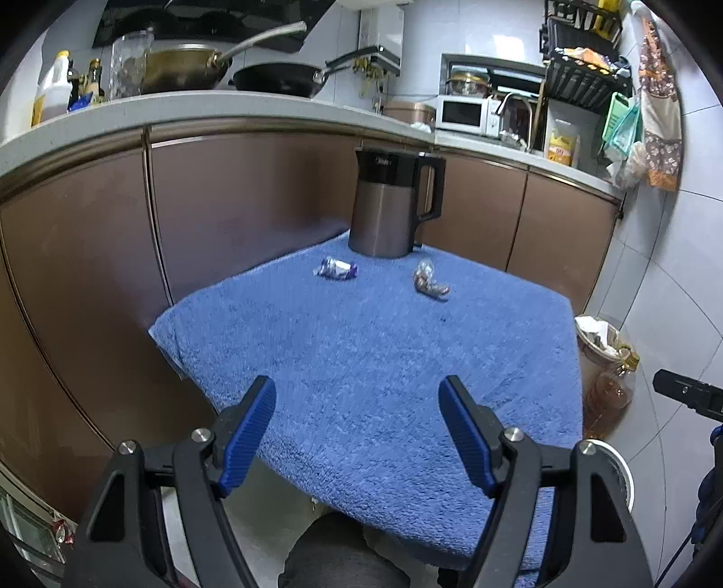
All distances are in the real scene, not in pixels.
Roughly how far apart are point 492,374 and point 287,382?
0.819 ft

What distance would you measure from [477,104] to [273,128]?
4.915 feet

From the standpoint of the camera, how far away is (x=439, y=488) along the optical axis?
0.634 feet

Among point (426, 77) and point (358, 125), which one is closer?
point (358, 125)

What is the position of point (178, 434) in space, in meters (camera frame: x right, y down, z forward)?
(-0.407, 0.295, 0.481)

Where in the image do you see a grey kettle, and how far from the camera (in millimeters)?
[390, 203], 560 millimeters

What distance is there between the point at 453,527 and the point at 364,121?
83.5 centimetres

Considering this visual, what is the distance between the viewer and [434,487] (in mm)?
194

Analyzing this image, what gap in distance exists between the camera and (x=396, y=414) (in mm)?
266

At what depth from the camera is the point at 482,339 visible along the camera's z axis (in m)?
0.380

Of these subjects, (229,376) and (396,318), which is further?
(396,318)

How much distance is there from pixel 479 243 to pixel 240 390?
1.210 metres

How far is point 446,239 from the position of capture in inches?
50.26

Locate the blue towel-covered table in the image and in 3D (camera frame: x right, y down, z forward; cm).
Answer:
(362, 362), at (0.4, 6.9, 33.0)

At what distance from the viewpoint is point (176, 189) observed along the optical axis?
340 mm

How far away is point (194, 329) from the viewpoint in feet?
1.139

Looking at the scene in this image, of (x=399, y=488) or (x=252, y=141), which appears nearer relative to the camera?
(x=399, y=488)

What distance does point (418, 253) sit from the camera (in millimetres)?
650

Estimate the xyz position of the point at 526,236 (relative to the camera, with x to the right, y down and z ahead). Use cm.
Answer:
(74.6, -30.0, 104.6)
